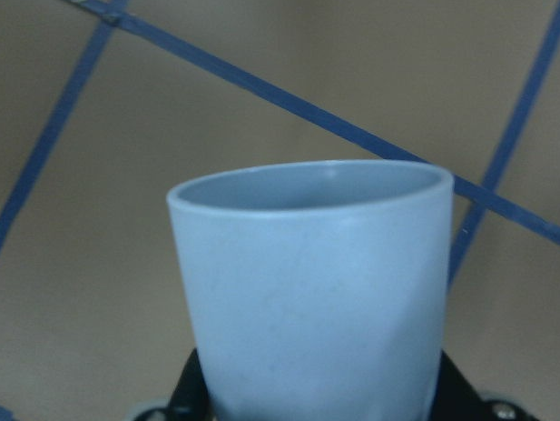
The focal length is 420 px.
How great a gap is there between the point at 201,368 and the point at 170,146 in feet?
0.487

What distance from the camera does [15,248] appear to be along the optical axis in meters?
0.244

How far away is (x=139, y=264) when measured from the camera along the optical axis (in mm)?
244

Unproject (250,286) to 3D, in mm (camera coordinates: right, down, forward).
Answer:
(-8, 20, 110)

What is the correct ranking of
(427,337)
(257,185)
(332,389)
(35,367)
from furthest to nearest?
1. (35,367)
2. (257,185)
3. (427,337)
4. (332,389)

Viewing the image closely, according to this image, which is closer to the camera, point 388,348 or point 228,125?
point 388,348

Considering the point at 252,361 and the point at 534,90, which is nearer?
the point at 252,361

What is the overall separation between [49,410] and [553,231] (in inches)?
12.25

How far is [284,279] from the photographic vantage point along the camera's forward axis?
0.107 m

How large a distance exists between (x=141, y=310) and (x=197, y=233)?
0.482 feet

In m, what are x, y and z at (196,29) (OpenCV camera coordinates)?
(-0.049, -0.107, 0.249)

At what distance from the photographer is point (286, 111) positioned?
24.8 cm

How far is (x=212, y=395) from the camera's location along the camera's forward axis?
4.98 inches

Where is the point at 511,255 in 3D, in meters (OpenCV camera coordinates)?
(0.136, 0.027, 0.247)

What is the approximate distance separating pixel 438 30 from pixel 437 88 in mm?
35

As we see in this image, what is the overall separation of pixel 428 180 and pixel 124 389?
0.675 ft

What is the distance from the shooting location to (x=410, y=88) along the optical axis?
9.81 inches

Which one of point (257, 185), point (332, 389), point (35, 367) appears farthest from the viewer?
point (35, 367)

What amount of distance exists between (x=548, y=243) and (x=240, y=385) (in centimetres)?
21.5

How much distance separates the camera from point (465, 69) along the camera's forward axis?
9.83 inches

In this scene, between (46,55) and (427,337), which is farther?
(46,55)

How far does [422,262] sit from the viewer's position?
12.9 cm

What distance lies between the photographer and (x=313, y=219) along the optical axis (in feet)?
0.339
